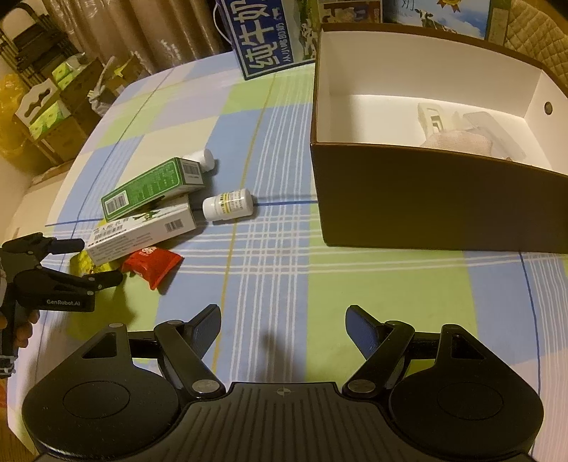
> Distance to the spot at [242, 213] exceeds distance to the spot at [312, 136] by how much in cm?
12 centimeters
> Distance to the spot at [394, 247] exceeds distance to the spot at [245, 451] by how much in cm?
19 centimeters
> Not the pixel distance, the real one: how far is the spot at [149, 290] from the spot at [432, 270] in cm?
28 centimeters
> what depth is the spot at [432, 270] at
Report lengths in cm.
21 centimeters
